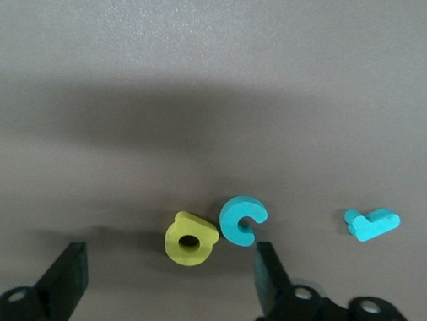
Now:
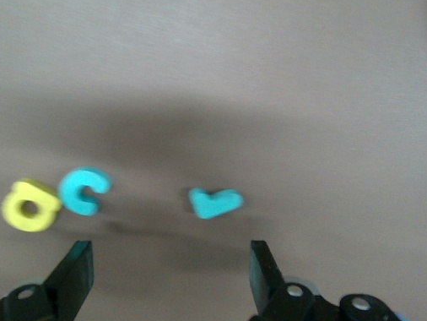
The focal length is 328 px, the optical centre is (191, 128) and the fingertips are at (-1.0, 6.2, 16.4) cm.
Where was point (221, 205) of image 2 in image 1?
[381, 227]
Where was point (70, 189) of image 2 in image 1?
[231, 222]
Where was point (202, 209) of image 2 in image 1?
[360, 231]
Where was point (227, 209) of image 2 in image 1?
[387, 231]
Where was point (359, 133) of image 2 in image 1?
out of view
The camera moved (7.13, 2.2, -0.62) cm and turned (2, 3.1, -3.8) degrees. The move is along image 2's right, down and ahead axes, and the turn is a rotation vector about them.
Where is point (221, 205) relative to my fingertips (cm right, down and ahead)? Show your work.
In image 1: (381, 227)
Lens distortion: small
Without the rotation = (381, 227) rotated by (-2, -3.1, 3.8) degrees = (353, 248)
Disparity in x = 353 - 221 = 132 px
Pixels from centre = 353 - 191 = 162 px
Depth = (focal length × move right - pixels from centre × move ahead) / disparity = (328 × 7.13 - 162 × (-0.62)) / 132 = (2338.64 - (-100.44)) / 132 = 2439.08 / 132 = 18.5 cm
Right of the camera = (x - centre x) × depth / focal length = (221 - 191) × 18.5 / 328 = 1.7 cm
Down from the camera = (y - centre y) × depth / focal length = (205 - 128) × 18.5 / 328 = 4.3 cm
Offset = (right, down, depth) - fingertips = (1.7, 4.3, 18.5) - (-1.0, 6.2, 16.4) = (2.7, -1.9, 2.1) cm
If I closed now, would that point be between the fingertips? no
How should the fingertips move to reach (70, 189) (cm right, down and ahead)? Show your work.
In image 1: (231, 222)
Lens distortion: small
Without the rotation = (231, 222) rotated by (-2, -3.1, 3.8) degrees = (207, 236)
Disparity in x = 207 - 70 = 137 px
Pixels from centre = 207 - 191 = 16 px
Depth = (focal length × move right - pixels from centre × move ahead) / disparity = (328 × 7.13 - 16 × (-0.62)) / 137 = (2338.64 - (-9.92)) / 137 = 2348.56 / 137 = 17.1 cm
Right of the camera = (x - centre x) × depth / focal length = (70 - 191) × 17.1 / 328 = -6.3 cm
Down from the camera = (y - centre y) × depth / focal length = (189 - 128) × 17.1 / 328 = 3.2 cm
Offset = (right, down, depth) - fingertips = (-6.3, 3.2, 17.1) - (-1.0, 6.2, 16.4) = (-5.3, -3.0, 0.7) cm
If I closed now, would that point be between the fingertips? no
